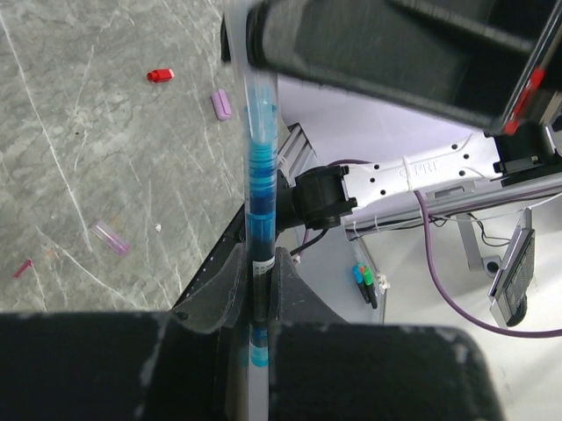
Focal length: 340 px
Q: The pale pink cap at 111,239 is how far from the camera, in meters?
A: 0.331 meters
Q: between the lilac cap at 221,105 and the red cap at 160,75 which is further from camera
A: the lilac cap
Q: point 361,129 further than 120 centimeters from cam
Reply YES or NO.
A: NO
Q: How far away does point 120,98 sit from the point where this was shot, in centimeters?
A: 38.1 centimeters
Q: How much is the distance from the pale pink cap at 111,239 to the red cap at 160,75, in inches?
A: 8.6 inches
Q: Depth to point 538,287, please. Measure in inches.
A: 37.6 inches
